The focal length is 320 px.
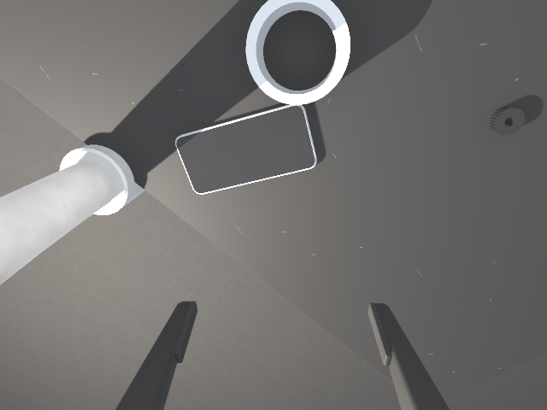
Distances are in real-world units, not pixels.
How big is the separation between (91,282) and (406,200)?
158.4 cm

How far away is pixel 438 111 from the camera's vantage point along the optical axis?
1.134 feet

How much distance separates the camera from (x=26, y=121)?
1.244 meters

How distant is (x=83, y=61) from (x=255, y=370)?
1.643 meters

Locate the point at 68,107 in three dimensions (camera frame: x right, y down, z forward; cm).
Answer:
(-24.7, -11.8, 38.9)

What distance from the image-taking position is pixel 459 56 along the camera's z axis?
0.323 metres

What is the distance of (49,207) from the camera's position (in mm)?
301

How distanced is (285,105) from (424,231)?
23.1cm

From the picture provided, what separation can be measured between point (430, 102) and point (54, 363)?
2.260m

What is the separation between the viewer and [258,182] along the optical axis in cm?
40.1

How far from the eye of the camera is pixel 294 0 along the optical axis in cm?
27.8

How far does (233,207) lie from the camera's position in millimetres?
419

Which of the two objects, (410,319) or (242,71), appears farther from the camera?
(410,319)

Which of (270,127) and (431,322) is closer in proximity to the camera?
(270,127)

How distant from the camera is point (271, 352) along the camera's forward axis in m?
1.592

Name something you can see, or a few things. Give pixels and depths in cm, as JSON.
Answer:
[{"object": "phone", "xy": [248, 149], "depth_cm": 37.7}]

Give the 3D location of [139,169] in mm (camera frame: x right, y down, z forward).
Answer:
(-171, -45, 412)
